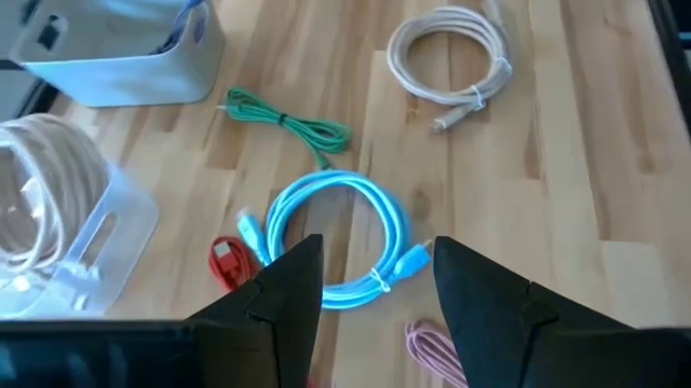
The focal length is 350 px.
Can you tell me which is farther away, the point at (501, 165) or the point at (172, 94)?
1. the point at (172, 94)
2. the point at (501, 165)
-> 1. the point at (172, 94)
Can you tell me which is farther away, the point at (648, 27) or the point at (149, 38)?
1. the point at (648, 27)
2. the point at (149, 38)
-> 2. the point at (149, 38)
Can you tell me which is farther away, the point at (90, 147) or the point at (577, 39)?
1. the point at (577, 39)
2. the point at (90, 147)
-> 1. the point at (577, 39)
